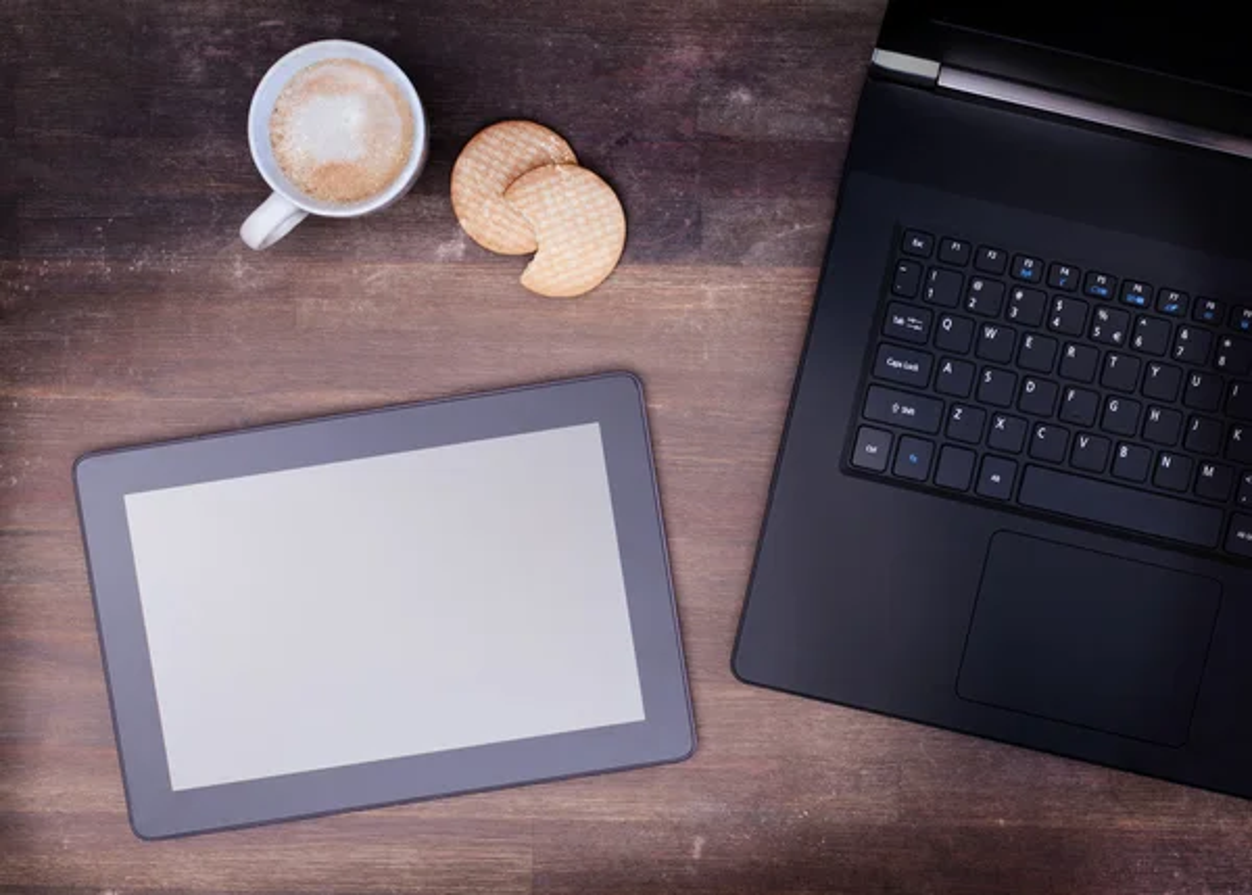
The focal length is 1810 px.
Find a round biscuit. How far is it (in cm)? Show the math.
Position in the image: (568, 228)
Opposite edges: (558, 165), (581, 293)
Apparent span = √((581 − 558)² + (293 − 165)²) = 130 px
Actual span ≈ 5.8 cm
Distance from the camera = focal length × actual span / apparent span = 1810 × 5.8 / 130 = 80.8 cm
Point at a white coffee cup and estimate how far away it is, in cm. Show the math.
Position in the image: (278, 180)
Opposite edges: (257, 247), (376, 51)
Apparent span = √((376 − 257)² + (247 − 51)²) = 229 px
Actual span ≈ 10.1 cm
Distance from the camera = focal length × actual span / apparent span = 1810 × 10.1 / 229 = 79.8 cm
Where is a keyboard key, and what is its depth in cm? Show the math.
Position in the image: (1121, 508)
Opposite edges: (1023, 485), (1219, 530)
Apparent span = √((1219 − 1023)² + (530 − 485)²) = 201 px
Actual span ≈ 8.9 cm
Distance from the camera = focal length × actual span / apparent span = 1810 × 8.9 / 201 = 80.1 cm
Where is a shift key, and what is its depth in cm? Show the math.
Position in the image: (904, 409)
Opposite edges: (867, 401), (942, 418)
Apparent span = √((942 − 867)² + (418 − 401)²) = 77 px
Actual span ≈ 3.4 cm
Distance from the camera = focal length × actual span / apparent span = 1810 × 3.4 / 77 = 79.9 cm
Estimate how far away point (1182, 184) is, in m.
0.808
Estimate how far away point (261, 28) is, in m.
0.833
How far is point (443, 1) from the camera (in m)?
0.833
